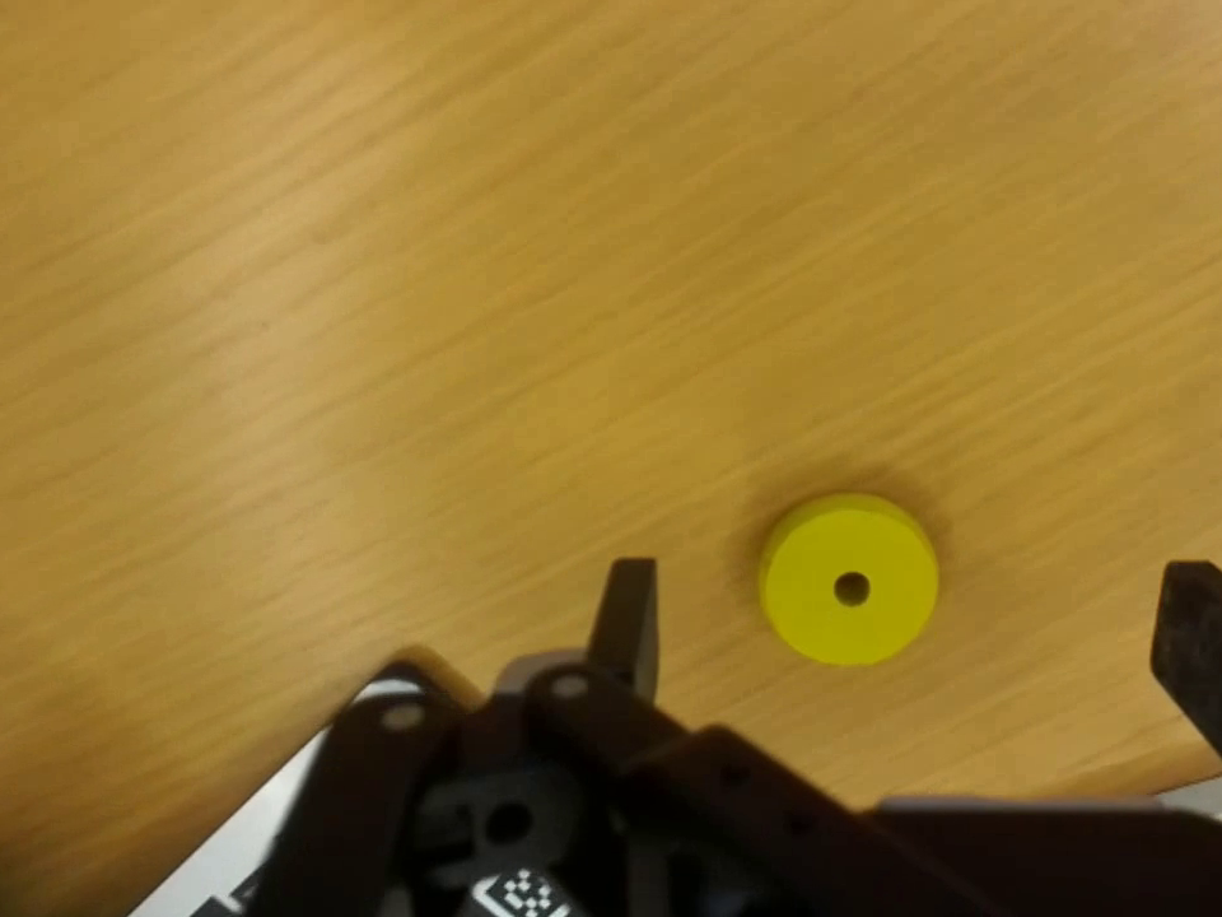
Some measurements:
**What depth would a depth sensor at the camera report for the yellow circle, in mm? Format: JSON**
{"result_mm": 189}

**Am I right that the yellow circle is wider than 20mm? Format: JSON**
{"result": true}

